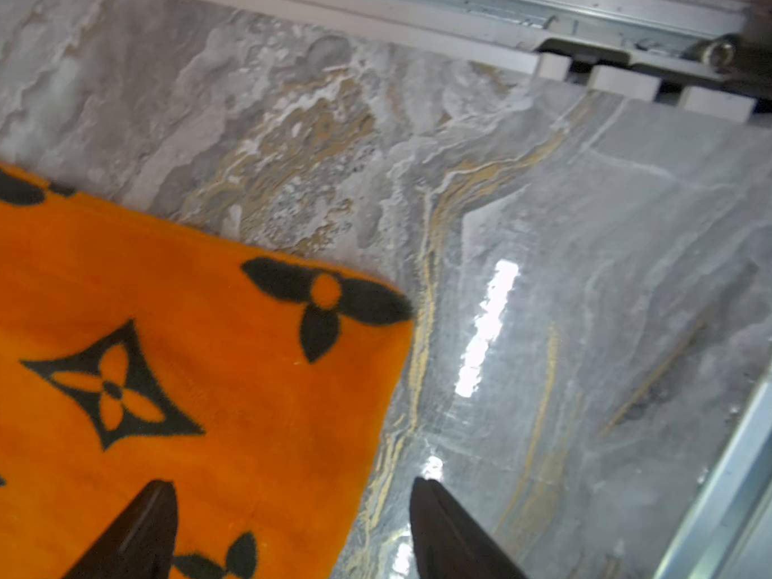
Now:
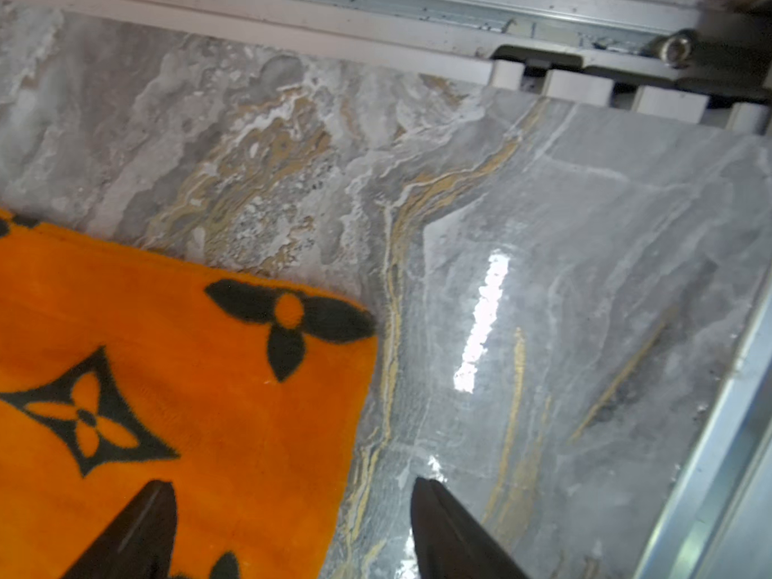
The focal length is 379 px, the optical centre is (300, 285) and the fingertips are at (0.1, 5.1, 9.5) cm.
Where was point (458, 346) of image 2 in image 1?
[491, 337]
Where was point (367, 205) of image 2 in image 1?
[408, 190]
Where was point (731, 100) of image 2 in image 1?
out of view
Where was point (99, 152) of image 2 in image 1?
[139, 124]
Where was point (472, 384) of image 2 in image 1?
[503, 375]
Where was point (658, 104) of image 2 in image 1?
[705, 104]
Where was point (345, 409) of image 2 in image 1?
[376, 394]
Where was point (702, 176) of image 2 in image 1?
[749, 177]
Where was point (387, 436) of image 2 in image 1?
[414, 424]
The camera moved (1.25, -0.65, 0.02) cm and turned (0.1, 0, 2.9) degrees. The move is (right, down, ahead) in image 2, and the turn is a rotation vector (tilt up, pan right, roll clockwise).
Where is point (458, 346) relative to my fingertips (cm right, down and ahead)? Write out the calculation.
Match in image 1: (491, 337)
Lens distortion: small
Without the rotation = (491, 337) rotated by (-0.1, 0, -2.9) degrees = (493, 328)
Shift in x = 493 - 458 = 35 px
Pixels from centre = 493 - 300 = 193 px
Depth = (focal length · move right - pixels from centre · move ahead) / shift = (379 · 1.25 - 193 · 0.02) / 35 = (473.75 - 3.86) / 35 = 469.89 / 35 = 13.4 cm
Right of the camera ≈ 5.6 cm
Down from the camera ≈ 2.0 cm
Offset = (right, down, depth) - fingertips = (5.6, 2.0, 13.4) - (0.1, 5.1, 9.5) = (5.5, -3.1, 3.9) cm
Between the fingers? no
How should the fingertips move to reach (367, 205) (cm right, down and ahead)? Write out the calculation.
Match in image 1: (408, 190)
Lens distortion: small
Without the rotation = (408, 190) rotated by (-0.1, 0, -2.9) degrees = (403, 185)
Shift in x = 403 - 367 = 36 px
Pixels from centre = 403 - 300 = 103 px
Depth = (focal length · move right - pixels from centre · move ahead) / shift = (379 · 1.25 - 103 · 0.02) / 36 = (473.75 - 2.06) / 36 = 471.69 / 36 = 13.1 cm
Right of the camera ≈ 2.3 cm
Down from the camera ≈ -2.6 cm
Offset = (right, down, depth) - fingertips = (2.3, -2.6, 13.1) - (0.1, 5.1, 9.5) = (2.2, -7.7, 3.6) cm
Between the fingers? no
